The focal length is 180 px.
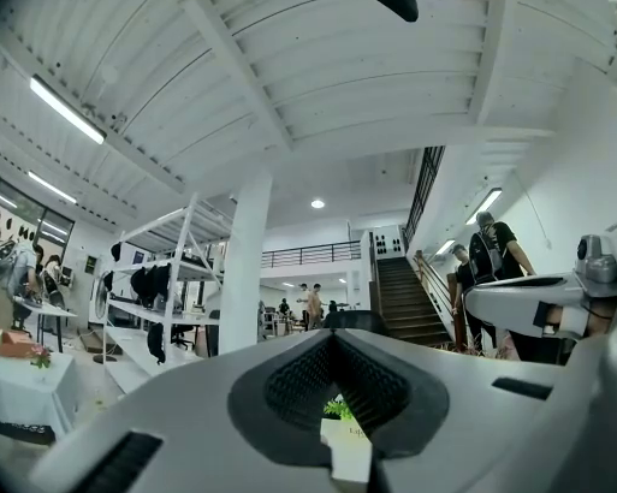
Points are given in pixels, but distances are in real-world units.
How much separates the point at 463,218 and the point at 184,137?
5.11 m

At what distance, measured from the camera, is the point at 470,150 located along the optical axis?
4.607ft

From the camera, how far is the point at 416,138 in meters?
1.40

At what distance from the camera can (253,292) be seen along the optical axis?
1.60m

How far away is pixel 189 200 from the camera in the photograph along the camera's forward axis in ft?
8.36

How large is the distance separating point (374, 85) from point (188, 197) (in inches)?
109.52

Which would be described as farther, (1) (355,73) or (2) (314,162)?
(2) (314,162)

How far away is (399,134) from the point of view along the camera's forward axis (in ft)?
4.79

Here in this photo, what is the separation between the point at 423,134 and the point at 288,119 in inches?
54.09

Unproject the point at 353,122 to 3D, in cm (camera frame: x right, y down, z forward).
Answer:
(42.3, -128.1, 159.1)

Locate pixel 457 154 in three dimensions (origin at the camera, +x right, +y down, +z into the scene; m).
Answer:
(1.770, -1.124, 1.597)

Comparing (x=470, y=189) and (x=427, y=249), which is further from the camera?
(x=427, y=249)

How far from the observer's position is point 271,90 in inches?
52.17

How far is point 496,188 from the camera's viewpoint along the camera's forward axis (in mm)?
1729

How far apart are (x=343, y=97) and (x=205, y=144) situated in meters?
1.66

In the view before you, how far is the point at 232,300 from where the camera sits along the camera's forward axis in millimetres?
1448

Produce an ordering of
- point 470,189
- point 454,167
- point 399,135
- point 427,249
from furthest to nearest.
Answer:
point 427,249, point 470,189, point 454,167, point 399,135
